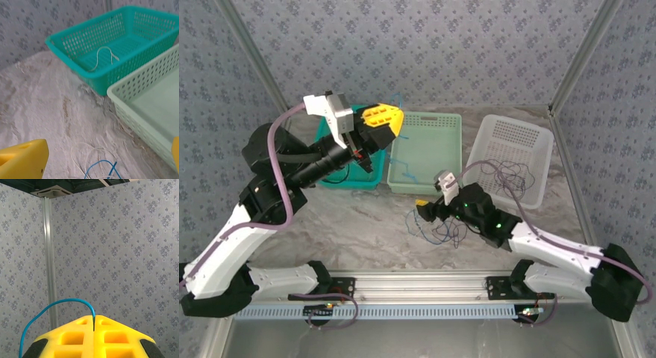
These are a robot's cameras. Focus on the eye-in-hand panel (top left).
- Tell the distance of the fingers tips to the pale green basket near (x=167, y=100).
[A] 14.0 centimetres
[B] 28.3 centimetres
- B
